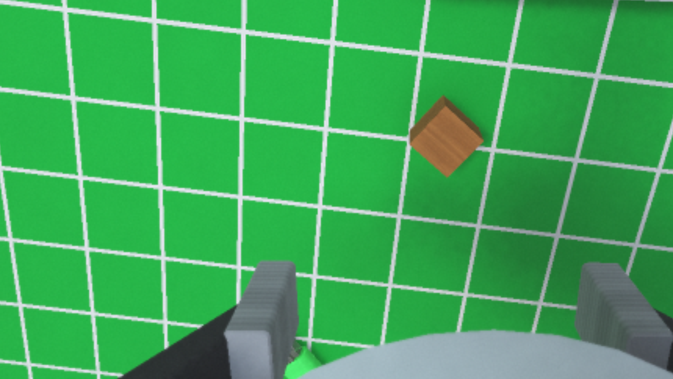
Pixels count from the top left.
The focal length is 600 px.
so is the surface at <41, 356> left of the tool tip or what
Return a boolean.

True

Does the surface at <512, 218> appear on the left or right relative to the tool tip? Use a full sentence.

The lateral correction needed for the surface at <512, 218> is to the right.

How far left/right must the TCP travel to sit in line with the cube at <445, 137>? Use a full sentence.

The left/right displacement of the cube at <445, 137> relative to the tool tip is 0.9 cm right.

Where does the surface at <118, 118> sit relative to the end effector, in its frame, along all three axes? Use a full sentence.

Using the gripper's own axes, the move from the fingertips to the surface at <118, 118> is 13.2 cm left, 1.4 cm up and 13.1 cm forward.

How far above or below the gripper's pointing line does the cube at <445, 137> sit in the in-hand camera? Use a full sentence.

In the wrist camera image, the vertical offset of the cube at <445, 137> from the gripper's pointing line is 1.2 cm up.

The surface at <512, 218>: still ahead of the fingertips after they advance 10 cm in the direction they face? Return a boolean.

True

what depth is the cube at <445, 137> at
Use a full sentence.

The cube at <445, 137> lies at roughly 23.9 cm from the camera.

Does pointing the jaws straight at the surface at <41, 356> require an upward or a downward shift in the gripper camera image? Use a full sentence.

For pointing at the surface at <41, 356>, the required shift in the wrist image is down.

